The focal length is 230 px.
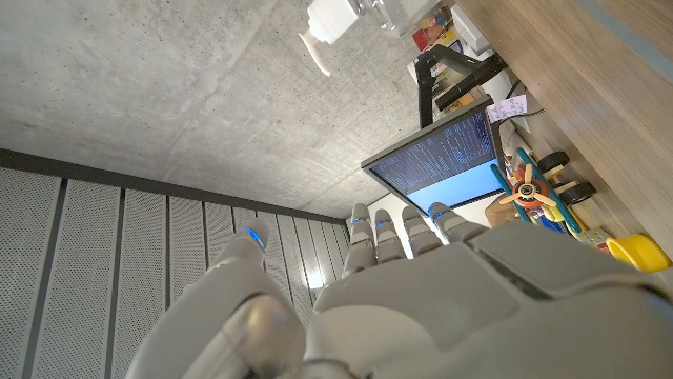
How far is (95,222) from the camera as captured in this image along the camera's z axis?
109.0 centimetres

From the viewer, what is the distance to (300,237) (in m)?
2.089

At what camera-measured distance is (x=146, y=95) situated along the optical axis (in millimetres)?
948

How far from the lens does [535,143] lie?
76.4cm

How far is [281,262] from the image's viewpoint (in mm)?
1813

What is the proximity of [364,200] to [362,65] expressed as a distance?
1.539 meters

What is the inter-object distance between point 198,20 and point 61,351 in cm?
120.0

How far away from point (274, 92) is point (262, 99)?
0.230 feet

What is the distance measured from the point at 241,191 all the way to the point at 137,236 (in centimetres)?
64.8

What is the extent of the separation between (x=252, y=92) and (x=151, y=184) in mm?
831

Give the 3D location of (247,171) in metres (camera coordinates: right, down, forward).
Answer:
(-0.595, -0.183, 1.540)

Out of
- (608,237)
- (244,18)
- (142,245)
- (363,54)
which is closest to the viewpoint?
(608,237)

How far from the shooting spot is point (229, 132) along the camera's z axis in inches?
48.35

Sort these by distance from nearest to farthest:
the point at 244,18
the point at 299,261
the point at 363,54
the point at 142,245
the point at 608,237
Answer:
the point at 608,237 < the point at 244,18 < the point at 363,54 < the point at 142,245 < the point at 299,261

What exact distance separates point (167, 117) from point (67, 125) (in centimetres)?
36.0

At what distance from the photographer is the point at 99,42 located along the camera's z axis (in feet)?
2.515

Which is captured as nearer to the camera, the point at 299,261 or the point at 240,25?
the point at 240,25

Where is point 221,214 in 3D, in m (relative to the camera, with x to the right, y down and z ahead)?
(-0.800, 0.082, 1.604)

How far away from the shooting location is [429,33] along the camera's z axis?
3.104 feet

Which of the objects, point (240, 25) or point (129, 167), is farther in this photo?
point (129, 167)

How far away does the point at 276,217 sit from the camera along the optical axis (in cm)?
196.7

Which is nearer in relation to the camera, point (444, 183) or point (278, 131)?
point (444, 183)

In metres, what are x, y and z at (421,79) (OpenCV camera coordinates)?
(0.292, -0.390, 0.814)
